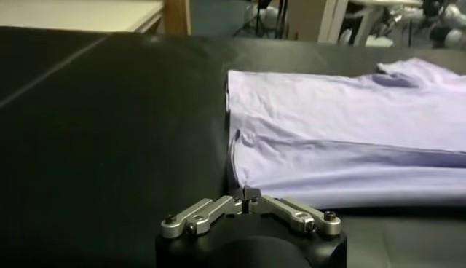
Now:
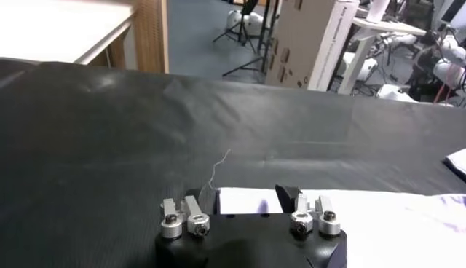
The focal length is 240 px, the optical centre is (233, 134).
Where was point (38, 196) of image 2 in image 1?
[131, 80]
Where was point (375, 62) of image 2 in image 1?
[391, 43]
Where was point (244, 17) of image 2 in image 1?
[260, 10]
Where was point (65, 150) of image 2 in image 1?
[139, 66]
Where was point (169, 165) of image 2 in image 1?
[194, 72]
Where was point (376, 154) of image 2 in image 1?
[326, 69]
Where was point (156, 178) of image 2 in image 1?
[187, 75]
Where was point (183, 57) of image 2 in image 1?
hidden
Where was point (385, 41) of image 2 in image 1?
[395, 18]
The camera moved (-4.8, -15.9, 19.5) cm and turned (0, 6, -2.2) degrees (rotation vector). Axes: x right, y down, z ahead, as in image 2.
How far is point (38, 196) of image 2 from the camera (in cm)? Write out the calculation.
In image 1: (131, 80)
Lens distortion: small
Corrected for the turn = (131, 80) rotated by (0, -6, 2.2) degrees = (102, 73)
Parallax in y = 73 − 196 = -123 px
Pixels from centre = 73 − 134 = -61 px
Depth = (focal length × move down − pixels from centre × move ahead) ÷ parallax = (240 × (-15.9) − (-61) × 19.5) ÷ (-123) = (-3816 − (-1189.5)) ÷ (-123) = -2626.5 ÷ (-123) = 21.4 cm
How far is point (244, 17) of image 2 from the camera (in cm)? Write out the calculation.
In image 1: (260, 10)
Lens distortion: small
Corrected for the turn = (260, 10) rotated by (0, -6, 2.2) degrees = (239, 12)
Parallax in x = 239 − 244 = -5 px, too small to triangulate
Estimated depth ≈ 330.9 cm
